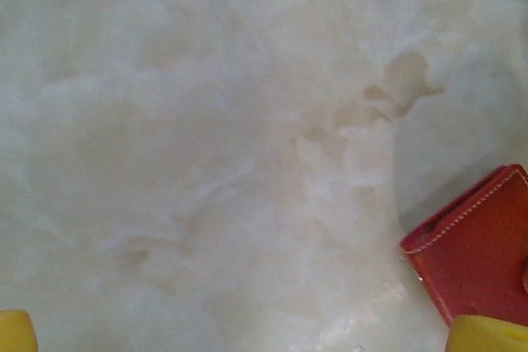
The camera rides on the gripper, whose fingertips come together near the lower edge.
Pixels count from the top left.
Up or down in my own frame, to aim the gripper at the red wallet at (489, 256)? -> down
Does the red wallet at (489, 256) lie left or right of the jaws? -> right
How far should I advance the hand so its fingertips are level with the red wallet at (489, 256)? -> 9.3 centimeters
